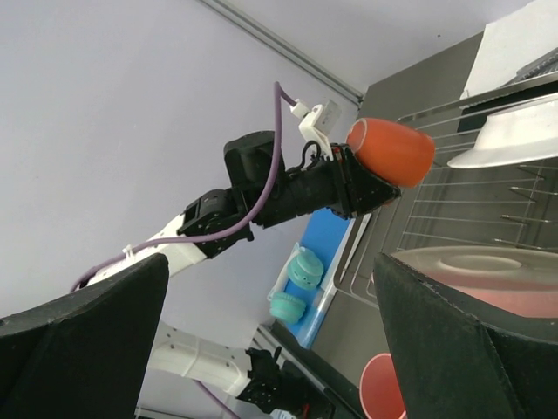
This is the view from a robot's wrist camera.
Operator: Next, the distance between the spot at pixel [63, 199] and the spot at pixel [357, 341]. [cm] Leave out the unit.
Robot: 70.4
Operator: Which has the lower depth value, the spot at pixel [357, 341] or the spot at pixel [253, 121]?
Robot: spot at pixel [357, 341]
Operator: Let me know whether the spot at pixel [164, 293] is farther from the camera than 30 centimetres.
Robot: no
